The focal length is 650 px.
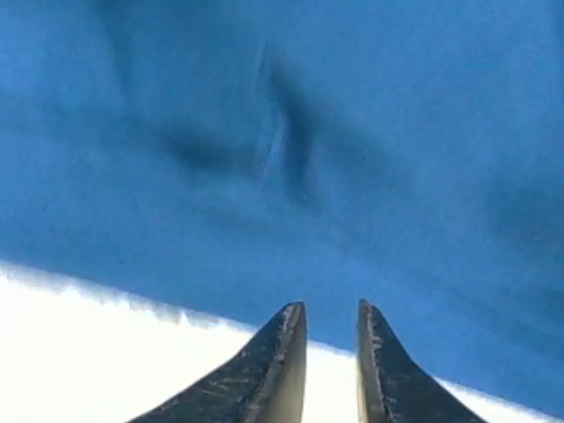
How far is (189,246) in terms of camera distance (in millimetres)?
254

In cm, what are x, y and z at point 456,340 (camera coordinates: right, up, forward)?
(5.6, -4.2, 20.2)

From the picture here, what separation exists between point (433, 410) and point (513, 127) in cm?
12.3

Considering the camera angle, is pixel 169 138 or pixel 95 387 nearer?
pixel 169 138

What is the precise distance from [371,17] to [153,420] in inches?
5.76

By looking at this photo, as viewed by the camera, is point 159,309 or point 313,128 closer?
point 313,128

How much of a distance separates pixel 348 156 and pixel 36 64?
0.503ft

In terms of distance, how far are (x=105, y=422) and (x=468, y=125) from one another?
227mm

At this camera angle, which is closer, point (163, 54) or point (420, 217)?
point (420, 217)

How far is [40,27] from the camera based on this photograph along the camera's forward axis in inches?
11.07

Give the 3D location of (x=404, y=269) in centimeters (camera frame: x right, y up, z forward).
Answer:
(4.0, -1.9, 20.6)

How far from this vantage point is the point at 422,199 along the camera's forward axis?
199 mm

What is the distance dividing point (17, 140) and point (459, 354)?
0.682ft

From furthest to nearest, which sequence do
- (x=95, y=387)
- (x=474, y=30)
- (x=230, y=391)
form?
(x=95, y=387) > (x=474, y=30) > (x=230, y=391)

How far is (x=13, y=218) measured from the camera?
12.01 inches

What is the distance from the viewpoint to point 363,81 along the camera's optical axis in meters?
0.200

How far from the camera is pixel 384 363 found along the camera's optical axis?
0.104m

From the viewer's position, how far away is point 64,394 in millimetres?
329

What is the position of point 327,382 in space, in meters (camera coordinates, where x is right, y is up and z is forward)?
(0.017, -0.066, 0.244)

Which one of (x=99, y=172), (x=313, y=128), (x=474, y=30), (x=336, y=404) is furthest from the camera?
(x=99, y=172)

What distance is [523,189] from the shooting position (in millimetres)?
185

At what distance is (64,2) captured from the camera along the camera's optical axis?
27.0cm

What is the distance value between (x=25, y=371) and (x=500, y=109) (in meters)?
0.274
